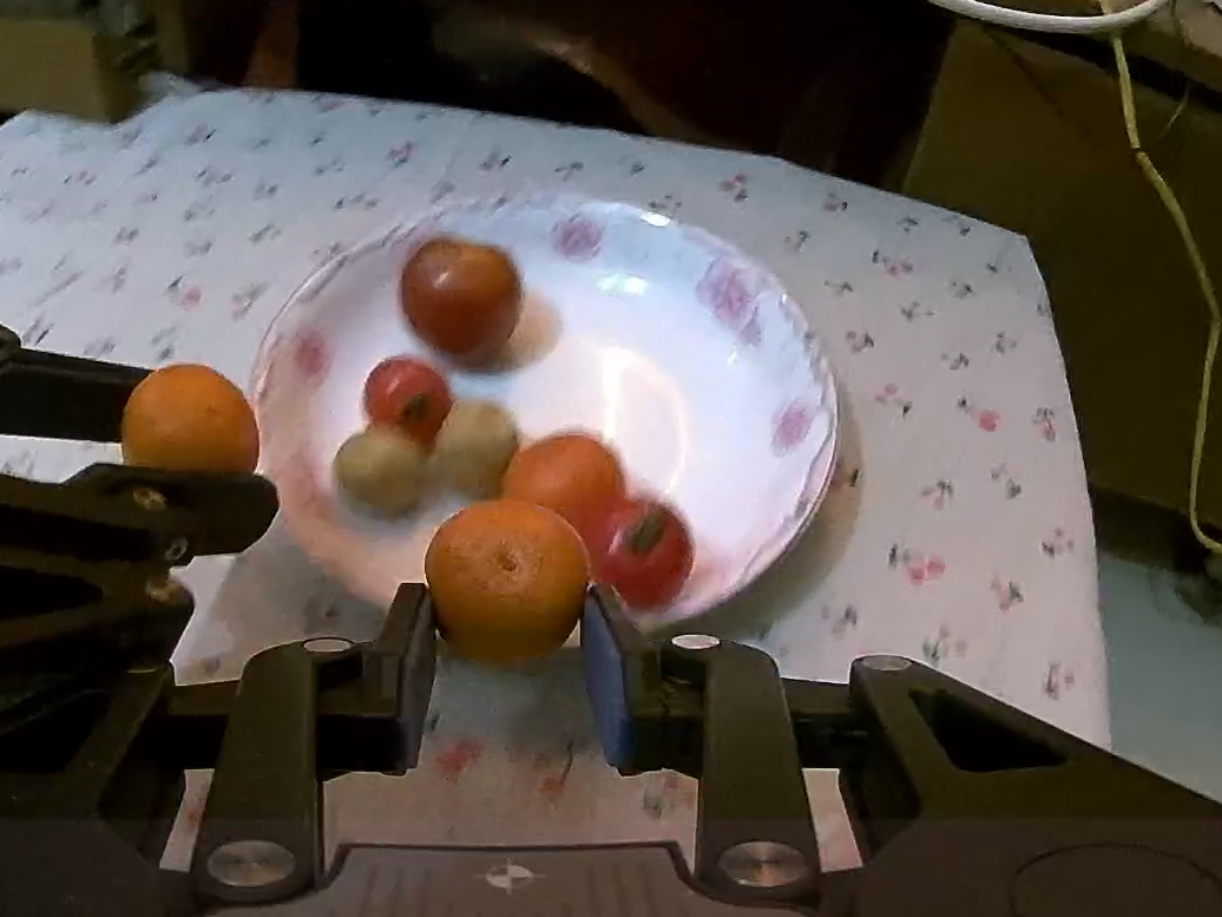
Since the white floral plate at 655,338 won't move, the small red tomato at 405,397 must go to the right in the image to meet it.
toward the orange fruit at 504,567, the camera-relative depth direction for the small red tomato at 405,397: closer
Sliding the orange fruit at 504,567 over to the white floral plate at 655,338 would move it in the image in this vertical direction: up.
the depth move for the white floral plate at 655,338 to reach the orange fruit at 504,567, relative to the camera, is closer
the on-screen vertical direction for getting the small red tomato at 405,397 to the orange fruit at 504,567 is down
